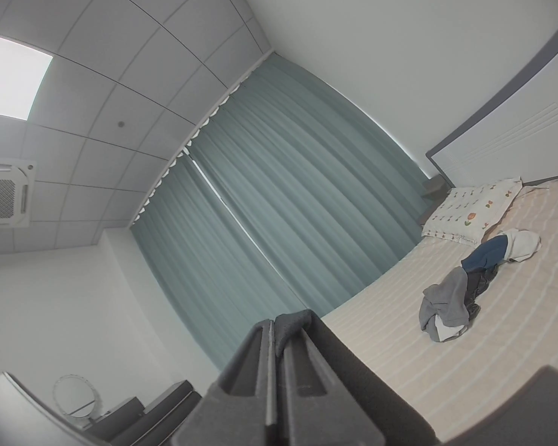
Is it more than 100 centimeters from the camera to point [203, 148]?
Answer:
Yes.
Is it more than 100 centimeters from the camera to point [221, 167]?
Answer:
Yes.
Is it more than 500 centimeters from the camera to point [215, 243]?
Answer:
No.
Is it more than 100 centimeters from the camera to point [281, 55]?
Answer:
Yes.
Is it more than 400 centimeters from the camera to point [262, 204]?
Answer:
No.
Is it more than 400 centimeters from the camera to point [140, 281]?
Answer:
No.
